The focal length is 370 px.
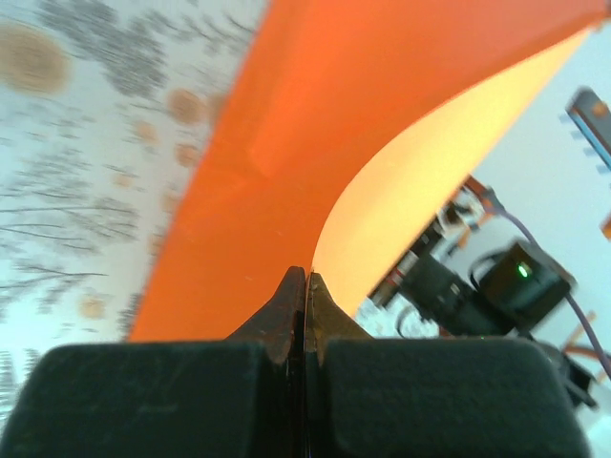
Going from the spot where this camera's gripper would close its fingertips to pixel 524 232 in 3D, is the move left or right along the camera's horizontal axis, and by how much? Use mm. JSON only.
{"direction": "right", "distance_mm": 391}

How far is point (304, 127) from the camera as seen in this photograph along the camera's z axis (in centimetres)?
34.5

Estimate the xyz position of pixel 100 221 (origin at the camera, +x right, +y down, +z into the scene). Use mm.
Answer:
(-141, -6, 260)

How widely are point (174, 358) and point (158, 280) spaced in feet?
0.903

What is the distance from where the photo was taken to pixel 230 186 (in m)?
0.330

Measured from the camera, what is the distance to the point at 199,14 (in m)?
0.313

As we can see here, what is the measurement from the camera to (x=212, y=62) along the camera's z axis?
12.74 inches

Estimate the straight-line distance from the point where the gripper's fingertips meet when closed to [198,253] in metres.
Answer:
0.167

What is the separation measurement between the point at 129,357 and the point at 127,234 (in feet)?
0.870

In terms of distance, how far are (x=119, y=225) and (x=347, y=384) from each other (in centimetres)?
27.2

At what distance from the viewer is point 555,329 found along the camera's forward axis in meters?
0.626

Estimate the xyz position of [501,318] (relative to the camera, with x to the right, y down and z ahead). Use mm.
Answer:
(203, 90, 377)

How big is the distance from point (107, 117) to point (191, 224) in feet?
0.325

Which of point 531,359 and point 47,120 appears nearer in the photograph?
point 531,359

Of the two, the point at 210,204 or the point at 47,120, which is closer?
the point at 47,120

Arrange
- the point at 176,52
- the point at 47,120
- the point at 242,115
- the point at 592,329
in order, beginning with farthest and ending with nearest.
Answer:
the point at 592,329, the point at 242,115, the point at 176,52, the point at 47,120

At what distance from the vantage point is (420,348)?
0.109ft

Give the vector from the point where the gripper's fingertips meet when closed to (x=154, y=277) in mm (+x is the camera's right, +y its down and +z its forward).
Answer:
(-115, 18, 139)

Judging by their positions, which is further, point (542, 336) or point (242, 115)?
point (542, 336)

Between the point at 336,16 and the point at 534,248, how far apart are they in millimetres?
298

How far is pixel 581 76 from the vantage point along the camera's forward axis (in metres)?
0.595

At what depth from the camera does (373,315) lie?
0.525 meters

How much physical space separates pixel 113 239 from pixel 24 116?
3.65 inches

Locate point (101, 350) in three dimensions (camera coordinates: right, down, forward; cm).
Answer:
(-1.8, 1.1, 3.4)

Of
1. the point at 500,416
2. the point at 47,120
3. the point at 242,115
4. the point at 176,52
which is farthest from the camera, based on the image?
the point at 242,115

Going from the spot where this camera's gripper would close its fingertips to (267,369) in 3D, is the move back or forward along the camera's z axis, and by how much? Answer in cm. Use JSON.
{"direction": "back", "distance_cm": 10.8}

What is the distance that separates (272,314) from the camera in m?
0.096
